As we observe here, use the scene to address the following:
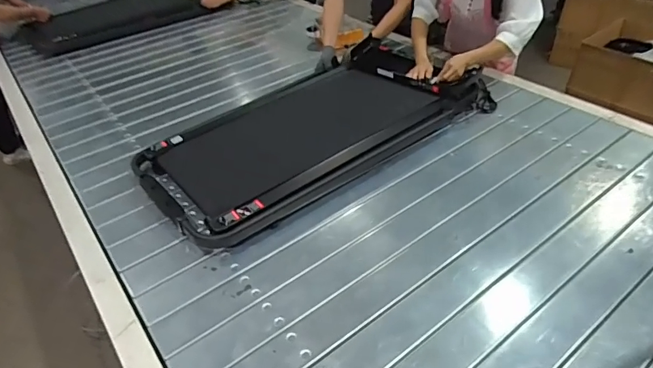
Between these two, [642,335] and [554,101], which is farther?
[554,101]

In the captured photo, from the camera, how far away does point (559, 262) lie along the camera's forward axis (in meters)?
1.072

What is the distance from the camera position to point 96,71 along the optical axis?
6.654 ft

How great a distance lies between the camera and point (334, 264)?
1082 mm

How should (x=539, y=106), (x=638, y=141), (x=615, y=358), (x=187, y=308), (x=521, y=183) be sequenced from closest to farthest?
(x=615, y=358), (x=187, y=308), (x=521, y=183), (x=638, y=141), (x=539, y=106)

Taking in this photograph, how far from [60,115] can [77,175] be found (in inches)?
19.37

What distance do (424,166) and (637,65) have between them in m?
1.762

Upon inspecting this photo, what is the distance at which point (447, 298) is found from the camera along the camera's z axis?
3.243ft

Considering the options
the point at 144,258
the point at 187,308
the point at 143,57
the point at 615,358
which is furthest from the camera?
the point at 143,57

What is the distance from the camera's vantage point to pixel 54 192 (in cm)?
137.4

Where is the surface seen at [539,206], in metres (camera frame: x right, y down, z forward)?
(0.571, 0.060, 1.214)

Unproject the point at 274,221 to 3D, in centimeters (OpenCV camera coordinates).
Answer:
(-13.8, 9.9, 118.9)

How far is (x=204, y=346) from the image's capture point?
3.096ft

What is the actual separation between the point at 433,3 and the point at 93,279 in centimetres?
146.7

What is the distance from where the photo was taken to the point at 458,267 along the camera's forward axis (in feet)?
3.475

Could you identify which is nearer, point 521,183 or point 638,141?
point 521,183

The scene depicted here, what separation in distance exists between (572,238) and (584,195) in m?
0.187

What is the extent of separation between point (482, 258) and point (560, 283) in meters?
0.174

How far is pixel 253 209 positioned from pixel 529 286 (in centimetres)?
68.3

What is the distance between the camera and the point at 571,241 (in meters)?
1.121

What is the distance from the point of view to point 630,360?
849 millimetres

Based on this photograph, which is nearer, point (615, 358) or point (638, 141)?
point (615, 358)

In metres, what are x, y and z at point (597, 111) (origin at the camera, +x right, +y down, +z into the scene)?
(0.942, -0.253, 1.571)
